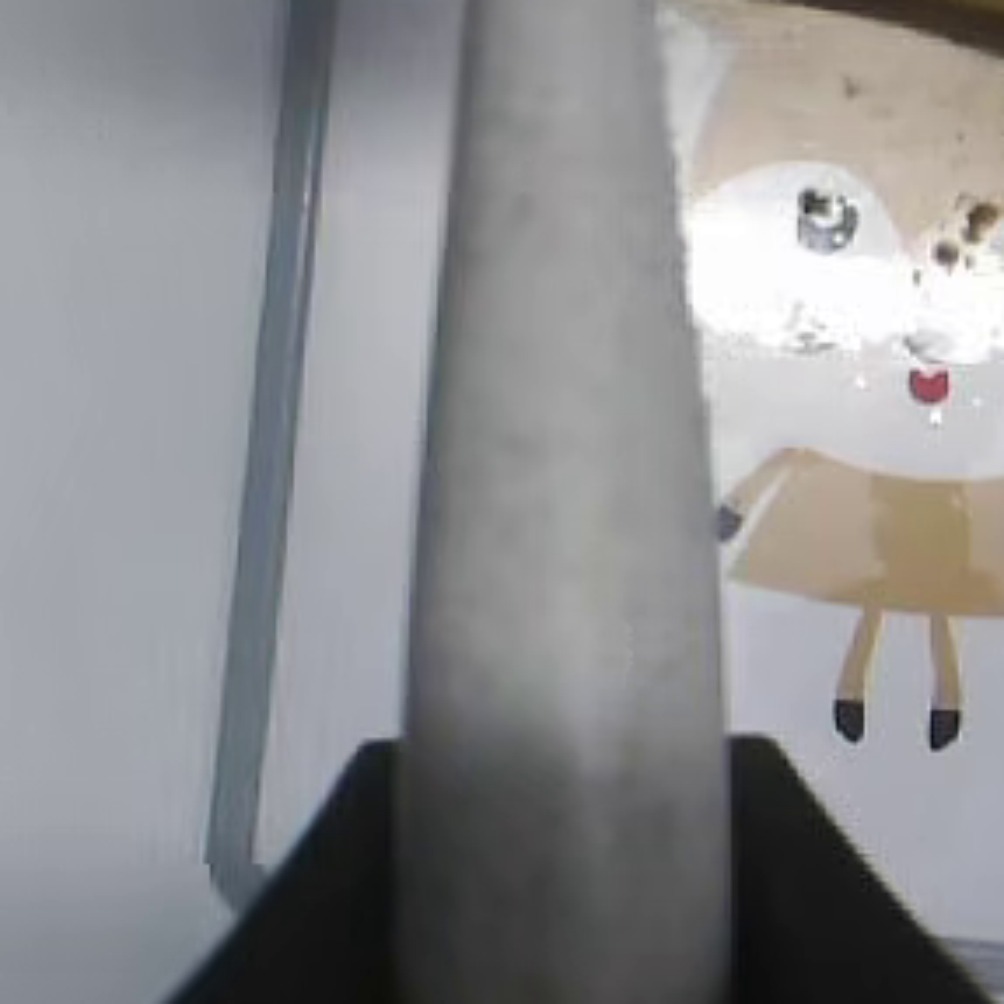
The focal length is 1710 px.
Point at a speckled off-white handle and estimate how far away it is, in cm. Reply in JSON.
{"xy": [561, 855], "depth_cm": 8.9}
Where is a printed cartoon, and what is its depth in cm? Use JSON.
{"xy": [967, 358], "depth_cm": 29.0}
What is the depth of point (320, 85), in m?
0.294
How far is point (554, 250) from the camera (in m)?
0.102
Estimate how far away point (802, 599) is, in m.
0.288
